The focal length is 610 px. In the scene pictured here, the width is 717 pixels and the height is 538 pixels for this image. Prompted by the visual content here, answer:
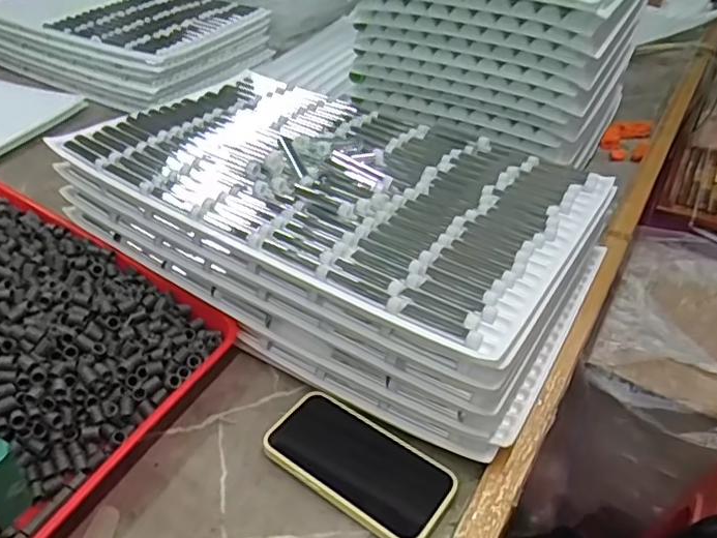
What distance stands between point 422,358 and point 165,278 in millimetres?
280

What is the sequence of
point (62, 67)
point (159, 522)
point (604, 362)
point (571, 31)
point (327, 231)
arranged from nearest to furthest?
point (159, 522) < point (327, 231) < point (571, 31) < point (604, 362) < point (62, 67)

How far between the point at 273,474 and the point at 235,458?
36 mm

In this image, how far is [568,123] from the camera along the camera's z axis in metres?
0.748

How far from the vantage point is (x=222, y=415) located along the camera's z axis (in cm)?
53.7

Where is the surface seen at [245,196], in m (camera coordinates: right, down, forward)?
(-0.106, -0.069, 0.570)

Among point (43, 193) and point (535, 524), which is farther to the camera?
point (535, 524)

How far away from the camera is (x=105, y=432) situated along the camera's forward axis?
0.499 m

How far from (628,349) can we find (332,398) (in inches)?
22.24

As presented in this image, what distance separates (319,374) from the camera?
1.788 ft

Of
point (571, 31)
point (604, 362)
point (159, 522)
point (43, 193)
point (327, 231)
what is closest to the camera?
point (159, 522)

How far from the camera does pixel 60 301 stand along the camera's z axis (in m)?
0.536

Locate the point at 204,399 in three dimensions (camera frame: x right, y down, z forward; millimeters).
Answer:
(-141, 120, 552)

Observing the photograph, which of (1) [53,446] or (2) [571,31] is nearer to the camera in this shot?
(1) [53,446]

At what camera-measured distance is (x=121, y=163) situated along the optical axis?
1.949 ft

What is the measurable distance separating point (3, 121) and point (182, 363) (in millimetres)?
692

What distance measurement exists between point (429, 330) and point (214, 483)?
0.212 m

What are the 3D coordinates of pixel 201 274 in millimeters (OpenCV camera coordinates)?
(-149, 5, 571)

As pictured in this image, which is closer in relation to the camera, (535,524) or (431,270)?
(431,270)

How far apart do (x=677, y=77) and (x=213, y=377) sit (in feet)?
3.794

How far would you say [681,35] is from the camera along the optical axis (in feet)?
4.681

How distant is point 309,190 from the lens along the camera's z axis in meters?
0.574

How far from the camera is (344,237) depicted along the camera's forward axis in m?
0.525
